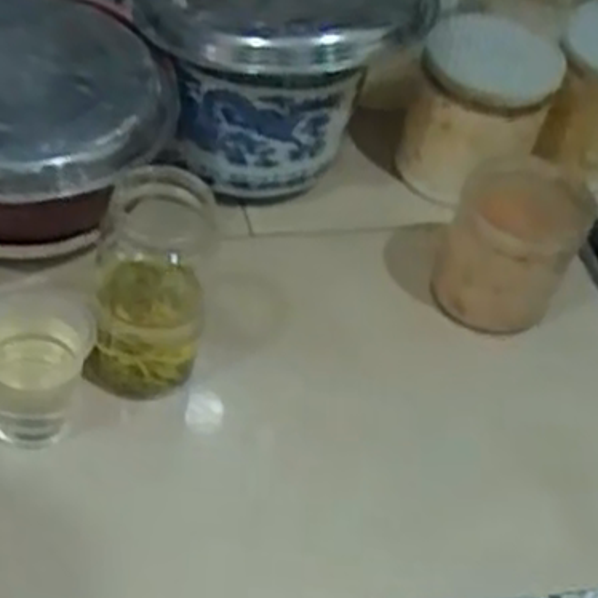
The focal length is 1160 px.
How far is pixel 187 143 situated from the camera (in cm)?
81.3

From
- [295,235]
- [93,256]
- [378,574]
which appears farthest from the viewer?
[295,235]

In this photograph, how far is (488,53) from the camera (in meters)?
0.846

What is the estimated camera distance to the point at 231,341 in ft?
2.513

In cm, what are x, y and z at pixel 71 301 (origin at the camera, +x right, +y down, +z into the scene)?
(-13.7, 0.1, 69.0)

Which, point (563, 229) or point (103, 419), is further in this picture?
point (563, 229)

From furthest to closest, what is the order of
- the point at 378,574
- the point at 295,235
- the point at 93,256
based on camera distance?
the point at 295,235
the point at 93,256
the point at 378,574

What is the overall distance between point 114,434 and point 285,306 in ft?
0.553

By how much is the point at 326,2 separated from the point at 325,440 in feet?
0.936

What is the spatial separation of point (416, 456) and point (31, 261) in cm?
28.0

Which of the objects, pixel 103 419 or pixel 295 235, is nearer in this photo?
pixel 103 419

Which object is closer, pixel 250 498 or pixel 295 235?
pixel 250 498

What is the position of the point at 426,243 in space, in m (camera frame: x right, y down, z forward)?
(0.091, -0.038, 0.879)

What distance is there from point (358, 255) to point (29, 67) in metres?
0.273

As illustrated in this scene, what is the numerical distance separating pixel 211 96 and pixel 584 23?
291 millimetres

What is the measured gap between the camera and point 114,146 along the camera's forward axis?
2.291ft

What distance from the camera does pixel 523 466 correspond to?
723mm

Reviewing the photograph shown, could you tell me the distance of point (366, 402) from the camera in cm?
76.1

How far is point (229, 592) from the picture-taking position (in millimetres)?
660

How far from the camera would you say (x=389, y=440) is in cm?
73.9

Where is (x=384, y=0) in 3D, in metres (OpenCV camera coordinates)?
(0.051, -0.185, 0.770)

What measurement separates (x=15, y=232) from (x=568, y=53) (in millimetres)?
424

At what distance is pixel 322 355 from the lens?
78.5 centimetres
